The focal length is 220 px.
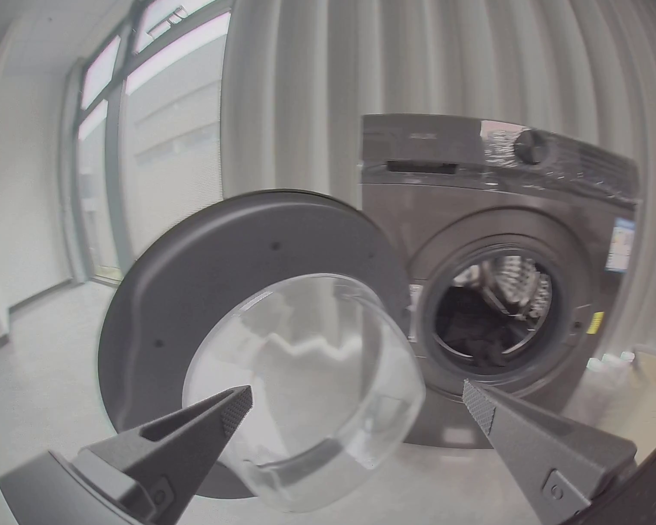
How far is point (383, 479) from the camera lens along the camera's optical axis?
0.428 m

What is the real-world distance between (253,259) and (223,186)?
0.898m

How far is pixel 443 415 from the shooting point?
0.444 metres

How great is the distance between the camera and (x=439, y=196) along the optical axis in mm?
336

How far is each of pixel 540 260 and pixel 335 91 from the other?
0.800 meters

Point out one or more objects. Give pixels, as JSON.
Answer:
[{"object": "window", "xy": [156, 116]}]

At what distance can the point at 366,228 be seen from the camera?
0.258 metres

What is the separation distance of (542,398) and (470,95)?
3.268 feet

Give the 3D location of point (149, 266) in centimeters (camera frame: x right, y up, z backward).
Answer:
(-13.0, -0.2, -14.1)

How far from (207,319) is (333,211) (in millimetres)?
152

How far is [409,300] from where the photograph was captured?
0.348 m

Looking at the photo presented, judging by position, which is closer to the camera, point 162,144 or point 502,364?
point 502,364

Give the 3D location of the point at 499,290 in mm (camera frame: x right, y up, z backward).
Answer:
(545, -84, -589)

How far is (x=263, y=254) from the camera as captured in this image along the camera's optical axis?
0.622 feet

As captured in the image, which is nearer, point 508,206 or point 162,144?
point 508,206

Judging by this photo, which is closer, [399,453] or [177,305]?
[177,305]

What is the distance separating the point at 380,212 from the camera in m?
0.379

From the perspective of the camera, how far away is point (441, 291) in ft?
1.246
